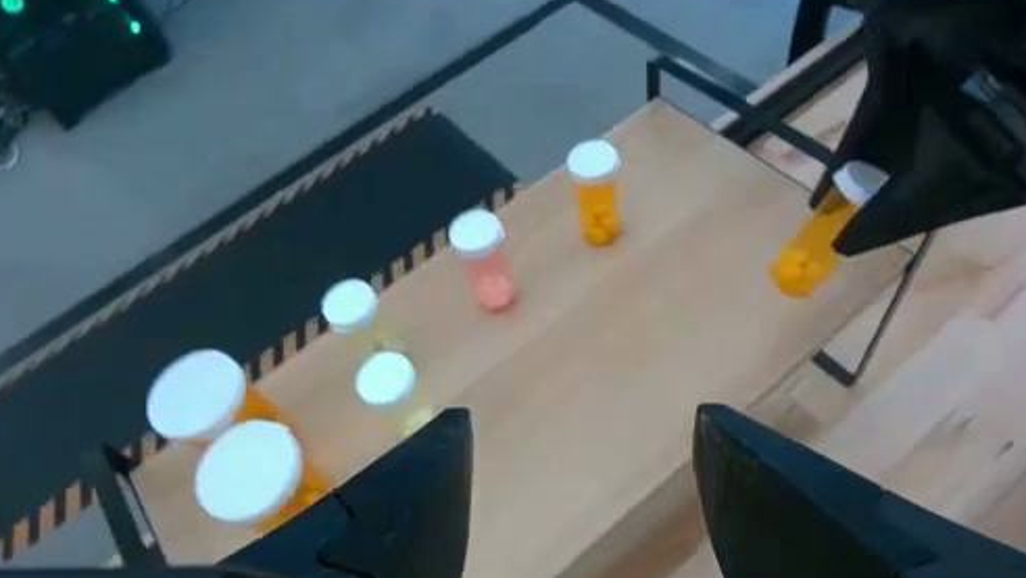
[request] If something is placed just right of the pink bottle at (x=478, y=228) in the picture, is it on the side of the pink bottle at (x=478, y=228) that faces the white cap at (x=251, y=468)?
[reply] no
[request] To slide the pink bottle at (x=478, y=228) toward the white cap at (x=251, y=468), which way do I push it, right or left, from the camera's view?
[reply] left
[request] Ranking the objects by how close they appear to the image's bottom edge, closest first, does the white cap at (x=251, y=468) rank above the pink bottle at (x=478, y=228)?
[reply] yes
